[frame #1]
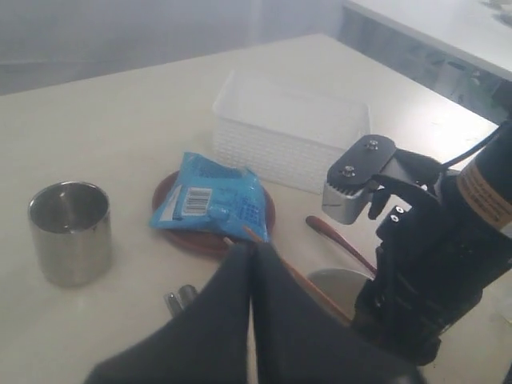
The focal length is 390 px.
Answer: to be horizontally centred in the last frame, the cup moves right.
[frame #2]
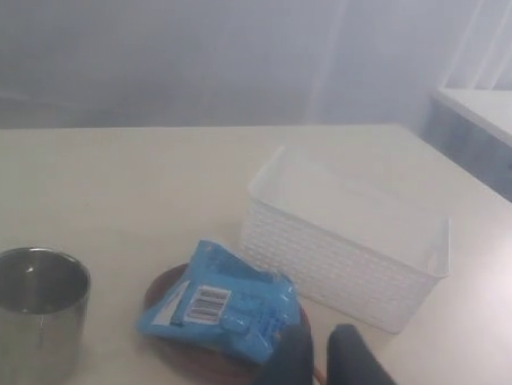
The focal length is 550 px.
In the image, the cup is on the left.
